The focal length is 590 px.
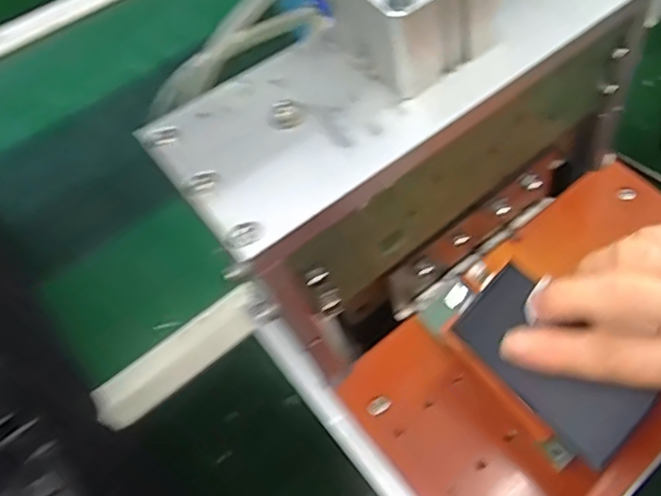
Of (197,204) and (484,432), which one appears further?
(484,432)

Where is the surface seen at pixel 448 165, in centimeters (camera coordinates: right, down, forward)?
(5.4, -3.7, 25.7)

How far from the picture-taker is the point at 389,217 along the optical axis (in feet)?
0.84

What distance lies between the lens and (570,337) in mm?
221

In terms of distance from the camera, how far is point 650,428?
27.0 centimetres

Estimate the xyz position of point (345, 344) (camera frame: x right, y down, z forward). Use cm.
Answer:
(1.2, 5.3, 34.0)

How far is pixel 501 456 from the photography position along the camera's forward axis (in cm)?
28.8

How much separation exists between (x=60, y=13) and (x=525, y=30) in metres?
0.62

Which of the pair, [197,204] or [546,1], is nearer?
[197,204]

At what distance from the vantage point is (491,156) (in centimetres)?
27.5

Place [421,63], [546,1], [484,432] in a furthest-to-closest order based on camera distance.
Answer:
1. [484,432]
2. [546,1]
3. [421,63]

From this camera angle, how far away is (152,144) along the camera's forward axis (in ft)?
0.82

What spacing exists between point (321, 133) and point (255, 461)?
0.28 metres

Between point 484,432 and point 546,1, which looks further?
point 484,432

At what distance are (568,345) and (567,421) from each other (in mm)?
82

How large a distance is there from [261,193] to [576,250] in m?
0.20

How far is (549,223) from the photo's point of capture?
34.9cm

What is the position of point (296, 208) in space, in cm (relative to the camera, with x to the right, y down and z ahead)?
(-1.0, -1.4, 22.3)

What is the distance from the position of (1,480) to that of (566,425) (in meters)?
0.25

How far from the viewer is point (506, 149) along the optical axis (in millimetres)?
280

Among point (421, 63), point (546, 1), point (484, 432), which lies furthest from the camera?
point (484, 432)

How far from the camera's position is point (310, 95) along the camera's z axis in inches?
9.78
